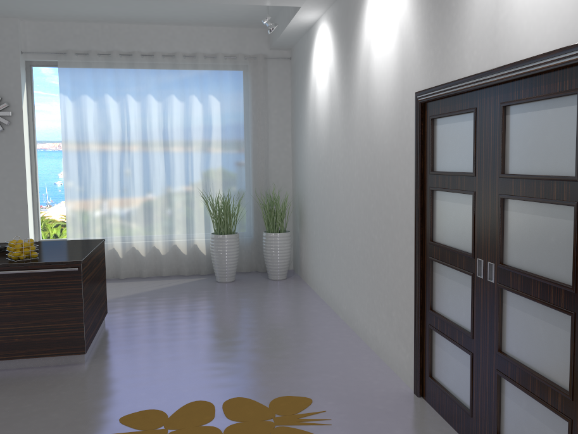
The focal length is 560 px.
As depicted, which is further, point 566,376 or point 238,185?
point 238,185

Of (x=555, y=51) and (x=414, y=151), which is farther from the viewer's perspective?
(x=414, y=151)

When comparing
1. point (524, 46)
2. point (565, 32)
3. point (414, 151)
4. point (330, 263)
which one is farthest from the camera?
point (330, 263)

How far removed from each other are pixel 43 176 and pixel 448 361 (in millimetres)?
6300

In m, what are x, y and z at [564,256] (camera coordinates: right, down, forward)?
(1.16, 0.17, 2.35)

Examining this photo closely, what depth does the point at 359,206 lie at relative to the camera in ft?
16.5

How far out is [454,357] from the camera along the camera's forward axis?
133 inches

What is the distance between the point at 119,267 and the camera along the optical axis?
7.86 meters

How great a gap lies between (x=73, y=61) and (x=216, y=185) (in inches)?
98.4

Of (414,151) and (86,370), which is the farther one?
(86,370)

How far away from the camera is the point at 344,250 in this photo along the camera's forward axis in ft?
18.3

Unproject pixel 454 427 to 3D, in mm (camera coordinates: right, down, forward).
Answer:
(992, 1261, 3376)

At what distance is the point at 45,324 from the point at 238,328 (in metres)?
1.77

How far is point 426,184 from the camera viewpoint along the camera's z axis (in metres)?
3.65

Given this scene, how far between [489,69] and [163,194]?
18.9 ft

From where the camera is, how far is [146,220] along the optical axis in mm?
7855

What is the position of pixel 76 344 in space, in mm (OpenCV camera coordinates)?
(-1696, 1017, 4532)

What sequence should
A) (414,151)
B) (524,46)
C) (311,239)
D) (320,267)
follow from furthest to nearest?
(311,239) > (320,267) > (414,151) > (524,46)

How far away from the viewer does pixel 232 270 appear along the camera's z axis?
755 centimetres

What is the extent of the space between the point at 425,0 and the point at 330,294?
3494 mm

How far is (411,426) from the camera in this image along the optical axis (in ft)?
11.3

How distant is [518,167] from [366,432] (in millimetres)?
1789

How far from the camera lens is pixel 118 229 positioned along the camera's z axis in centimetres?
778
